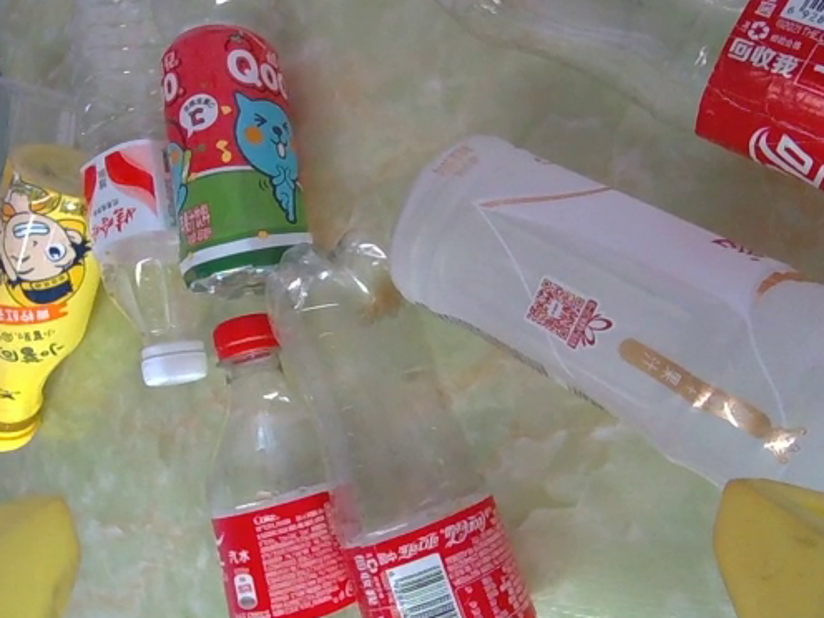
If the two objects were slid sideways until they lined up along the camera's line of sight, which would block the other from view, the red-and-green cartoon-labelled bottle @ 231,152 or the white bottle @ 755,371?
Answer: the white bottle
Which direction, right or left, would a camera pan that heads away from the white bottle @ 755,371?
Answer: left
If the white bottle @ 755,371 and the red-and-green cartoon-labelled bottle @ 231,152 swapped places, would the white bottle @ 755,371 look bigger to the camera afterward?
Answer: no
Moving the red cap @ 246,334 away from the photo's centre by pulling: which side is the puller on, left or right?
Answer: left
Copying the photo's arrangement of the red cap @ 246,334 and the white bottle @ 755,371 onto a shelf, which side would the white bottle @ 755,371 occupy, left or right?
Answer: right
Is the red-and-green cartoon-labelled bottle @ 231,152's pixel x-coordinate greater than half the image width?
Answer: no
